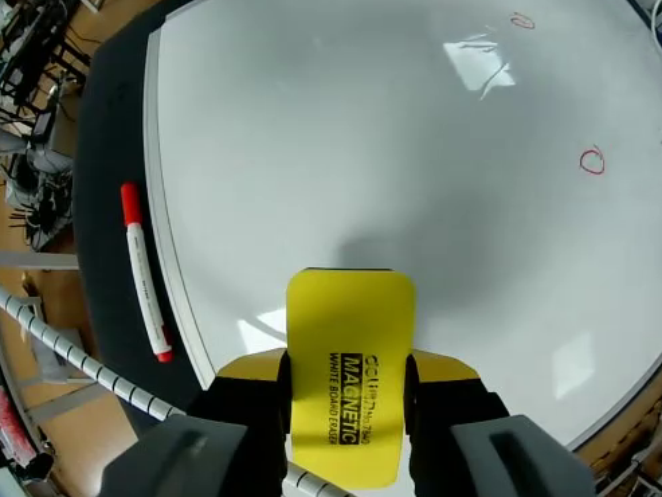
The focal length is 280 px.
In terms of depth, which comes first from the camera: the spot at (339, 113) or the yellow eraser located at (347, 379)?
a) the yellow eraser located at (347, 379)
b) the spot at (339, 113)
a) the yellow eraser located at (347, 379)

Which is at a greater distance from the camera, the spot at (395, 152) or the spot at (363, 380)?
a) the spot at (363, 380)
b) the spot at (395, 152)
b) the spot at (395, 152)

Tell me the distance from the viewpoint to the spot at (258, 219).
a) 24.6in
b) 3.9in
c) 7.2in
d) 13.3in
c) 7.2in

Need depth of the spot at (561, 113) from the camera.
a) 2.5in
b) 10.1in
c) 4.0in
d) 6.4in
d) 6.4in

How far into the scene is the spot at (253, 382), counting from the camera?
a) 3.1in
b) 1.5in
a) 3.1in

